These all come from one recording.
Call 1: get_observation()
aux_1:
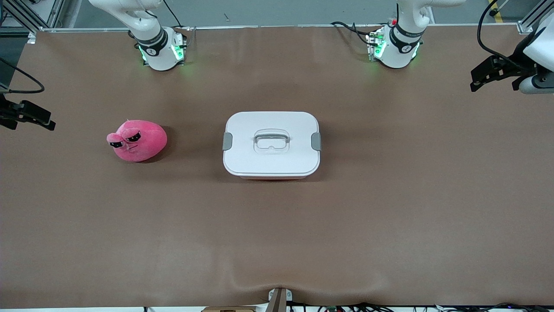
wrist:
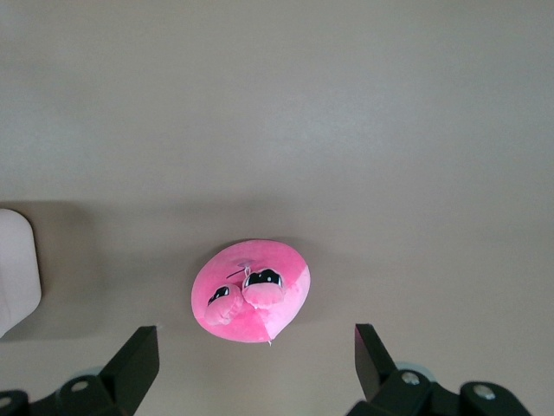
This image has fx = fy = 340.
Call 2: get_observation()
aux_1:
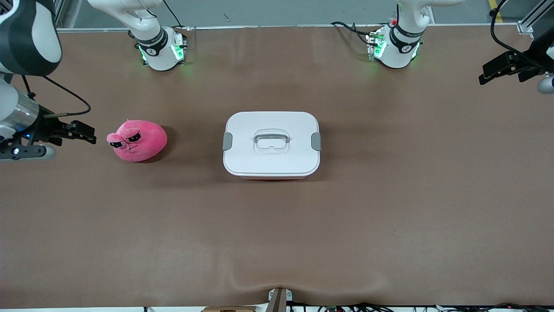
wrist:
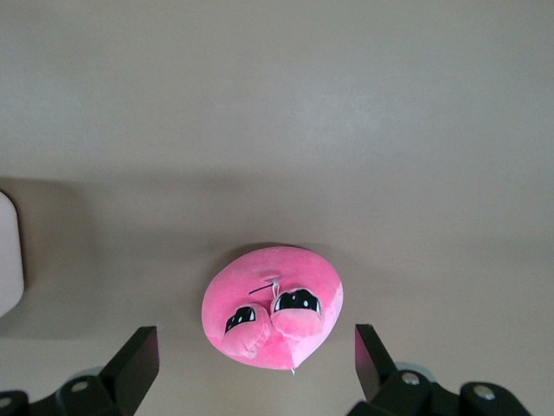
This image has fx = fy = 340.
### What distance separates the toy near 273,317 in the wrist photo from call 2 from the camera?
348 mm

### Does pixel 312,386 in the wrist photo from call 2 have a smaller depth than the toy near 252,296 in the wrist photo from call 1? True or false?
false

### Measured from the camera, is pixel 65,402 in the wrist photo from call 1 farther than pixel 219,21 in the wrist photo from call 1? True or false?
false

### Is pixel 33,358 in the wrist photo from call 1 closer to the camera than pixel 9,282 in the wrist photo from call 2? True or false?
false

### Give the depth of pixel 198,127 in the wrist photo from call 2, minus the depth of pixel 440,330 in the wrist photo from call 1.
-147 mm

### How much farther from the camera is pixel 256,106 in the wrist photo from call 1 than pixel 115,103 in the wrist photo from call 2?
94 mm

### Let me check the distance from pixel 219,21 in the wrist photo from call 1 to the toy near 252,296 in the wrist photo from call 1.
435 mm

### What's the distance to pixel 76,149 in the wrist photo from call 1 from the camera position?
570 mm

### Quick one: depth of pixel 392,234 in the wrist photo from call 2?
505 mm

